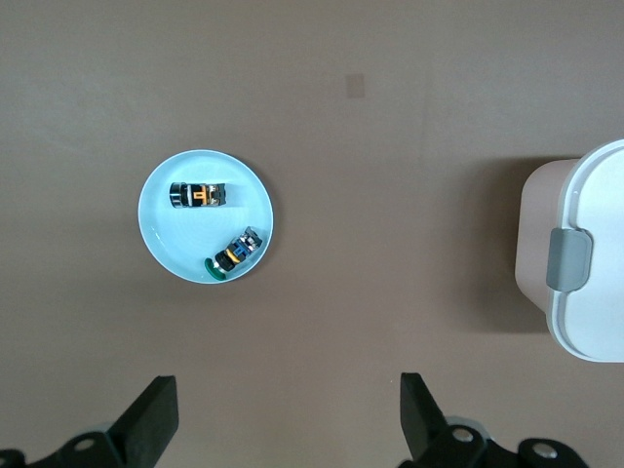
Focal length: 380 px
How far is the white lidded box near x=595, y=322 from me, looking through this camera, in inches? Roughly 15.4 inches.
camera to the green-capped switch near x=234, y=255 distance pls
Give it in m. I'd estimate 0.505 metres.
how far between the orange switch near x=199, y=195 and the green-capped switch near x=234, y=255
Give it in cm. About 9.1 centimetres.
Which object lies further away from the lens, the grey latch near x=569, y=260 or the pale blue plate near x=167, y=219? The pale blue plate, I'd say.
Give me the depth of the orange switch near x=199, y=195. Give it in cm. The camera is 48.9 centimetres from the orange switch near x=199, y=195.
